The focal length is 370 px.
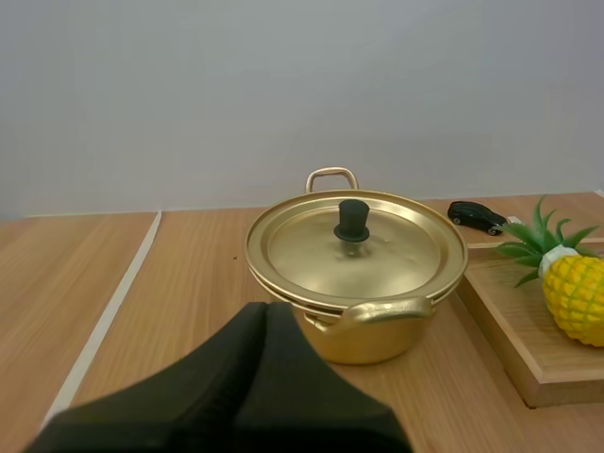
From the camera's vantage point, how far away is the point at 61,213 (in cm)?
48.0

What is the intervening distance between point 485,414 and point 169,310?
26.0cm

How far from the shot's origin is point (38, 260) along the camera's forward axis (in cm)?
39.4

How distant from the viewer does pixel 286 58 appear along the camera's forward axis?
40.5cm

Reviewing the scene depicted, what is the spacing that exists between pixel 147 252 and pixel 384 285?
0.280 metres

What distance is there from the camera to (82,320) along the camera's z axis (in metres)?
0.315

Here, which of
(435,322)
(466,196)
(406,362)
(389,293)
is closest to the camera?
(389,293)

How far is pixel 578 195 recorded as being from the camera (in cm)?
51.7

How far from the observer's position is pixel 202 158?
45.7 cm

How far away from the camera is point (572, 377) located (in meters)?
0.235

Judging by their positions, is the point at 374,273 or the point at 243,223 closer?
the point at 374,273

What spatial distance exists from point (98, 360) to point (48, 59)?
1.057 feet

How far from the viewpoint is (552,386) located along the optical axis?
0.765 ft

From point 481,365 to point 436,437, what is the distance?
0.238ft

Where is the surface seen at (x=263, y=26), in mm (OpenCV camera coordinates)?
(-48, -211, 388)

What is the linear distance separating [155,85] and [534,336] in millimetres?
444

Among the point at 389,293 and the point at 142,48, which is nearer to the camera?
the point at 389,293

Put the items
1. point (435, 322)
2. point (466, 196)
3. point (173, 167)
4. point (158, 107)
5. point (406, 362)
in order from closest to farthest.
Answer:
point (406, 362) < point (435, 322) < point (158, 107) < point (173, 167) < point (466, 196)

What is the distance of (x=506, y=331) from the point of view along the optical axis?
0.268 metres

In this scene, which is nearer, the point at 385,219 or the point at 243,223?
the point at 385,219

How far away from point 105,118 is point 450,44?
1.329ft

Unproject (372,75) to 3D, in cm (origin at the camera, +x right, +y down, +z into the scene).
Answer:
(7.3, -17.4, 42.2)

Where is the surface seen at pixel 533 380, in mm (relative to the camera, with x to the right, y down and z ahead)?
(146, 101, 236)
